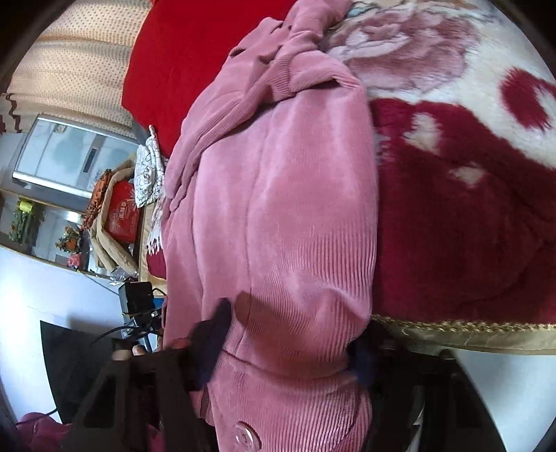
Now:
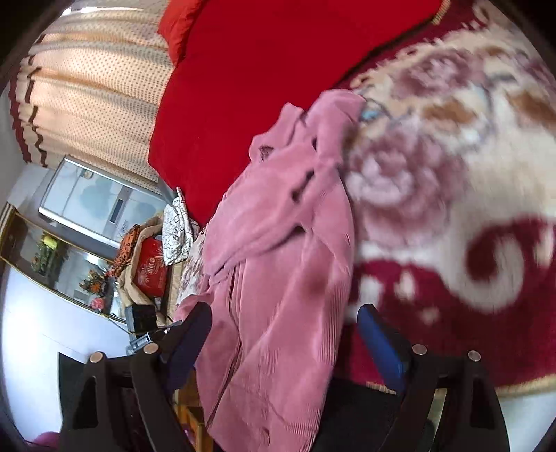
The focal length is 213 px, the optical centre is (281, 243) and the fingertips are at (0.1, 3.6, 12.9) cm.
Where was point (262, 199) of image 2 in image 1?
[225, 85]
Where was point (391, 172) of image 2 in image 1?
[382, 36]
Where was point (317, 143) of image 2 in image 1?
[292, 26]
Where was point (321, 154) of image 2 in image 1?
[295, 28]
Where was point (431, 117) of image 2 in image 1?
[428, 1]
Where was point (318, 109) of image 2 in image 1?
[296, 4]
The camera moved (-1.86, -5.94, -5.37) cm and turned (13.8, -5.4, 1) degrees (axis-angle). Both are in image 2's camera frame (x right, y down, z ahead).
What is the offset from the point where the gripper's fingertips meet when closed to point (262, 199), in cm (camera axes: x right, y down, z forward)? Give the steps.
Same point in image 1: (225, 85)
Lens distortion: too large to triangulate
Depth ≈ 27.1 cm
Right of the camera ≈ -2.4 cm
Down from the camera ≈ -5.8 cm
From the fingertips = (right, down, depth) - fingertips = (-2.4, -5.8, 27.1) - (0.1, 3.6, 12.9) = (-2.5, -9.4, 14.2) cm
Between the fingers? no
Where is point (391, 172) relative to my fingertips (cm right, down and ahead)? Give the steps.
Same point in image 1: (382, 36)
Lens distortion: too large to triangulate
Depth ≈ 15.6 cm
Right of the camera ≈ 9.3 cm
Down from the camera ≈ -6.1 cm
From the fingertips = (right, down, depth) - fingertips = (9.3, -6.1, 15.6) - (0.1, 3.6, 12.9) = (9.2, -9.7, 2.7) cm
Between the fingers? no
